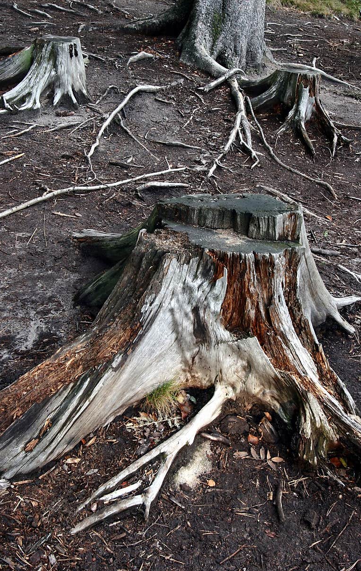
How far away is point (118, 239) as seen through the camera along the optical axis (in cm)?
418

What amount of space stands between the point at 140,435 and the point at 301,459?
2.79 feet

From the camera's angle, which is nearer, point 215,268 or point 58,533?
point 58,533

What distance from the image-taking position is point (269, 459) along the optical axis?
107 inches

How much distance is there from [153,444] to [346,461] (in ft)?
3.37

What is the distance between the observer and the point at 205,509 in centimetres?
246

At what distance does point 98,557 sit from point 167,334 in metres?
1.21

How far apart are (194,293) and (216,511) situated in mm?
1196

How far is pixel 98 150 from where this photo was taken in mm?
6553

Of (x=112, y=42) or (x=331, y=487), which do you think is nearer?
(x=331, y=487)

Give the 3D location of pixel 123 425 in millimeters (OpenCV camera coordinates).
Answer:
(-312, 761, 2816)

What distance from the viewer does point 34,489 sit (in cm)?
247

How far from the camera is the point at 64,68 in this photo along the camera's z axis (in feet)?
23.3

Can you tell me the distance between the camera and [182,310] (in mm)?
3050

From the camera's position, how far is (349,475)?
2664mm

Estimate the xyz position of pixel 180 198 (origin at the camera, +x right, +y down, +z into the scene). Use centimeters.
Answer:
(0, -61, 359)

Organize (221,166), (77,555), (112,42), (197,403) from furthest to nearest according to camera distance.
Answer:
(112,42) > (221,166) > (197,403) > (77,555)

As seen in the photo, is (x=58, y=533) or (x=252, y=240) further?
(x=252, y=240)

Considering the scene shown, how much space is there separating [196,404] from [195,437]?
0.24 meters

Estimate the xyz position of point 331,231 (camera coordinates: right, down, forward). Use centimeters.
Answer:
(161, -57, 547)

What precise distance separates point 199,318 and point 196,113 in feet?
17.6

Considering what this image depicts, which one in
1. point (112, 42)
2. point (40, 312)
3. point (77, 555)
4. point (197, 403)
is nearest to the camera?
point (77, 555)

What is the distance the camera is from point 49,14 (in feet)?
36.9
